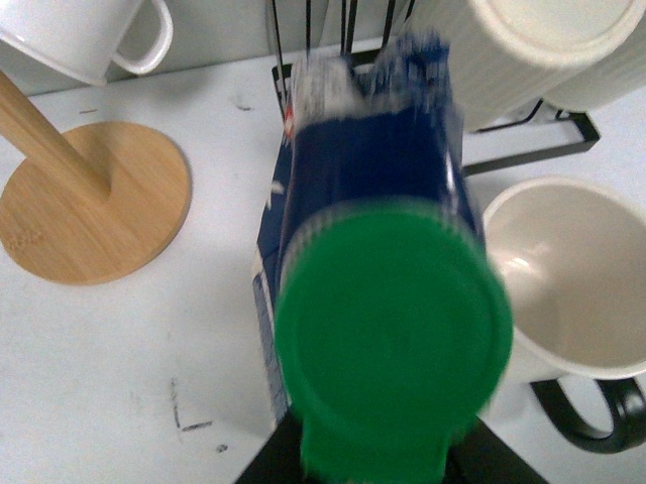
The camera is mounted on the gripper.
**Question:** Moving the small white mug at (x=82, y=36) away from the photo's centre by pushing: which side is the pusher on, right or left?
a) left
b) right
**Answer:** b

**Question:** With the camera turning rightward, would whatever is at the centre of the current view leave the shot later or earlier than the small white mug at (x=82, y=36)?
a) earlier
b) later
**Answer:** b

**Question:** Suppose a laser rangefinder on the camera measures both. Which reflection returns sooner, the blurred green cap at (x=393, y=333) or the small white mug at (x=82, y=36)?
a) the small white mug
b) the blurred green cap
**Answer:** b

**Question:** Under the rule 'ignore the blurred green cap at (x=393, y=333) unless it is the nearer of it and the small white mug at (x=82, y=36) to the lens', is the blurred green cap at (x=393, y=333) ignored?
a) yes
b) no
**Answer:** b

